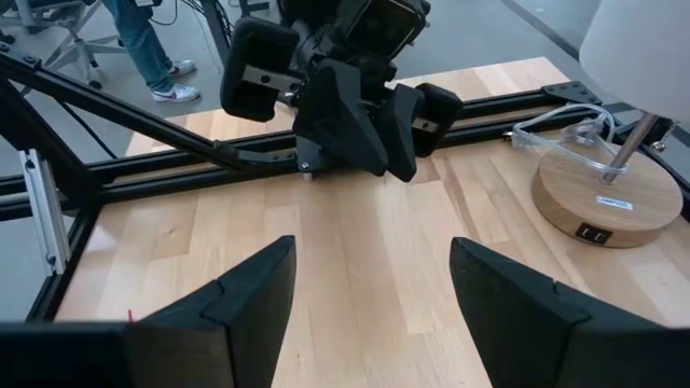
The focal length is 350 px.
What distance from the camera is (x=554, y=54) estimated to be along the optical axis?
2.27m

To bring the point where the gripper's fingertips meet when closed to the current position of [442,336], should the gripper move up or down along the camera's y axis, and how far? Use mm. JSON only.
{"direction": "down", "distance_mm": 117}

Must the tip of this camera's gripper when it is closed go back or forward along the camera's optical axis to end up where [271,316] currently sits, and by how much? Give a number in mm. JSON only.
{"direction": "back", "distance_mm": 28}

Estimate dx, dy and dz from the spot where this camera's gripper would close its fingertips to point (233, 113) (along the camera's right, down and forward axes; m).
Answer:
(-0.085, -0.073, 0.129)

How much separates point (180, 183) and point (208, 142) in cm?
8.2

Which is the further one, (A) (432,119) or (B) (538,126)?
(B) (538,126)

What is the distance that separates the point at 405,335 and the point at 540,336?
290 millimetres

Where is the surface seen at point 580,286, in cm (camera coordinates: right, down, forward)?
(23.9, 9.3, 34.9)

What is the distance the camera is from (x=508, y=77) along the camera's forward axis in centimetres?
59.5

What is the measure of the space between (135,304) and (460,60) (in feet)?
7.94

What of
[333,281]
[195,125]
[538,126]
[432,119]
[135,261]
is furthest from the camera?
[195,125]

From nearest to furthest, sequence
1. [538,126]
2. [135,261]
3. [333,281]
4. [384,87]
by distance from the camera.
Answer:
[384,87], [333,281], [135,261], [538,126]

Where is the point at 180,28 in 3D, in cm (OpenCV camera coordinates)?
(-135.9, -138.5, 291.3)

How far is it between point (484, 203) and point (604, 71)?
188 mm

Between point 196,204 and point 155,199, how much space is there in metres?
0.07

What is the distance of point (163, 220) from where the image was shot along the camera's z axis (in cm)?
46.0

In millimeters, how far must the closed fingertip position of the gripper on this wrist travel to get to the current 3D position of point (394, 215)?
326

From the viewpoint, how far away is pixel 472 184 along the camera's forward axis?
0.45 m

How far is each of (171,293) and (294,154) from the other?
0.23 metres

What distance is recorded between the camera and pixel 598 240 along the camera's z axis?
369 mm

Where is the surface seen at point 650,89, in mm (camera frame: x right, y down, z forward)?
(229, -77, 258)

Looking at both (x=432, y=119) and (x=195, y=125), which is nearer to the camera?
(x=432, y=119)

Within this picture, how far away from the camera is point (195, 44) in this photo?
8.809ft

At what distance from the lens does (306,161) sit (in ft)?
1.55

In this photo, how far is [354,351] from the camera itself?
32.9 centimetres

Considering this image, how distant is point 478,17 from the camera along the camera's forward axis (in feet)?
8.97

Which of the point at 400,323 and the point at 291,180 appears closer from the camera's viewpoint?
the point at 400,323
